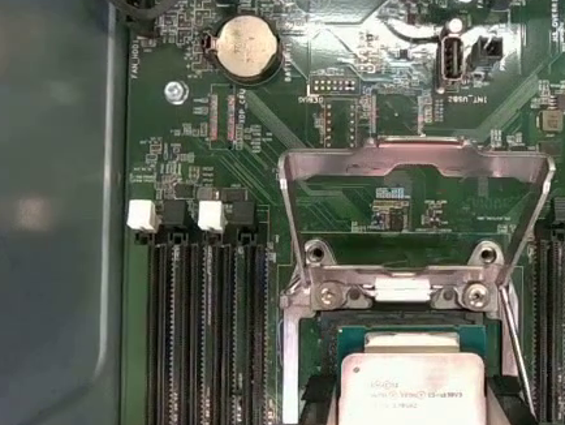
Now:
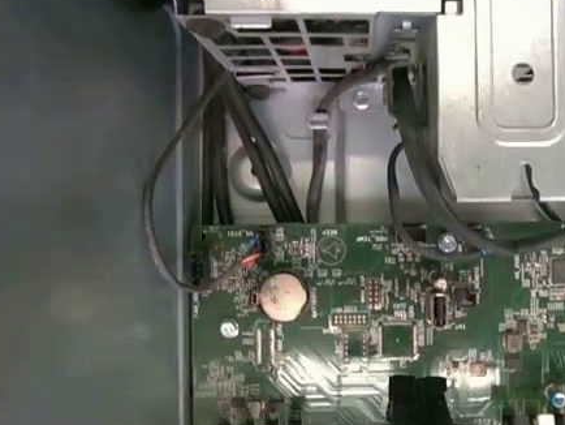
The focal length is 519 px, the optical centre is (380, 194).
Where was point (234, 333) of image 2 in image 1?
[183, 96]
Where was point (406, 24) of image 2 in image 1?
out of view
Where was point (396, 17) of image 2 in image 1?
out of view
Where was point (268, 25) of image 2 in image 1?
out of view
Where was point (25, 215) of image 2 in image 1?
out of view
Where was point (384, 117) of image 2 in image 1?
out of view
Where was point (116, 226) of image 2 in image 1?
out of view
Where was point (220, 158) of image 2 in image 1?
out of view
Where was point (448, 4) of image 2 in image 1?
out of view
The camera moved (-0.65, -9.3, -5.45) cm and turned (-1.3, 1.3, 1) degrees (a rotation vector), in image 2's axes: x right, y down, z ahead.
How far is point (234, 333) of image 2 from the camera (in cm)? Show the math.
Match in image 1: (183, 96)
Lens distortion: small
Corrected for the turn = (183, 96) rotated by (1.3, -1.3, -1) degrees = (167, 86)
Parallax in y = 86 - 333 = -247 px
Pixels from centre = 86 - 194 = -108 px
Depth = (focal length * move down - pixels from centre * move ahead) / parallax = (519 * (-9.3) - (-108) * (-5.45)) / (-247) = (-4826.7 - 588.6) / (-247) = -5415.3 / (-247) = 21.9 cm
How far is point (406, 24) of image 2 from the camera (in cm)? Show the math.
Match in image 1: out of view, so can't triangulate
Estimated depth ~ 15.2 cm
